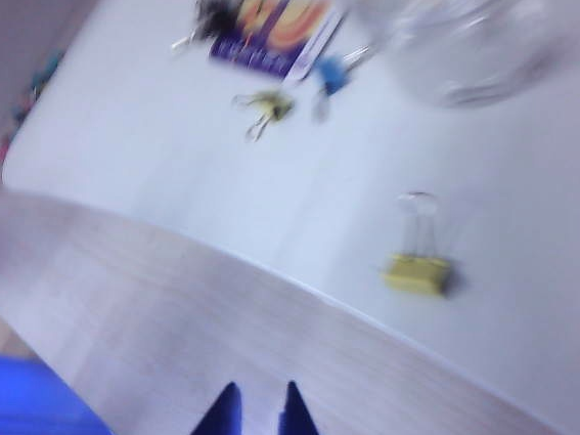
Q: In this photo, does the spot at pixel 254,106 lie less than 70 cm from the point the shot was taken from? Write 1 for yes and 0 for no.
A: 1
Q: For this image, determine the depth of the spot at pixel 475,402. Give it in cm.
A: Roughly 23.4 cm from the viewpoint.
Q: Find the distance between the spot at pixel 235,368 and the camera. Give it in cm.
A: 32.3 cm or so.
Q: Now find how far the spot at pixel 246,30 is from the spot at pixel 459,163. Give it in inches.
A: My estimate is 8.5 in.
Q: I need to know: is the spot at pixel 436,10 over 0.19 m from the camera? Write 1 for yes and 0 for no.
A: 1
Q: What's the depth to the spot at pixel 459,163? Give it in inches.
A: The spot at pixel 459,163 sits about 8.9 in away.
